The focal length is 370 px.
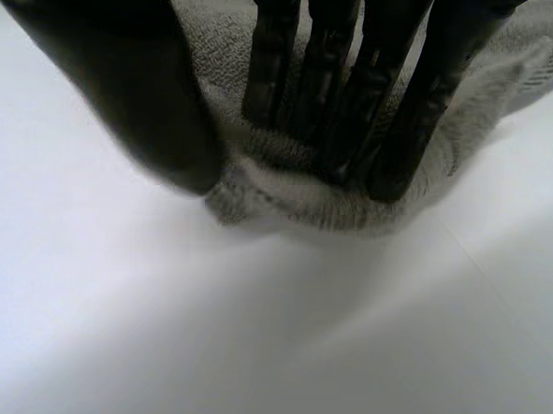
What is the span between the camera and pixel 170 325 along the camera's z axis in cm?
14.0

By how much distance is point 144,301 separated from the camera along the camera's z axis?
14.3 centimetres

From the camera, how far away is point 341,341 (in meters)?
0.14

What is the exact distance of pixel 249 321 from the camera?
142mm

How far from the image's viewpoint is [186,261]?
0.491 feet

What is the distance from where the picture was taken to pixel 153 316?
0.14 metres

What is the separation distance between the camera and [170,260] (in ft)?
0.49

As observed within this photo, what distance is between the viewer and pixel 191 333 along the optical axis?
0.458ft
